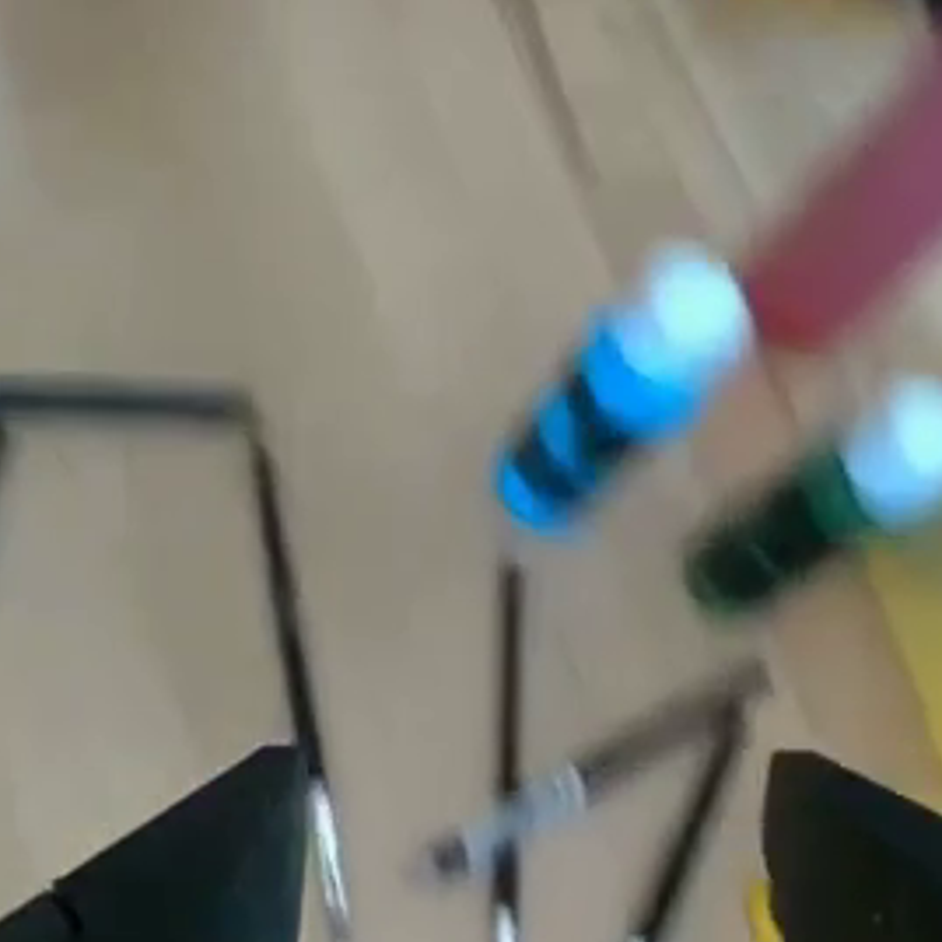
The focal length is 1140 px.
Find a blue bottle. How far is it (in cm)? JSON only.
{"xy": [670, 344], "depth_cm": 27.8}
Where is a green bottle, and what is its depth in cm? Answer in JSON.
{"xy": [887, 474], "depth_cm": 29.2}
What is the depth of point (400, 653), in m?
0.326
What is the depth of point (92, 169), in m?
0.350
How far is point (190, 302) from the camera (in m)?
0.344
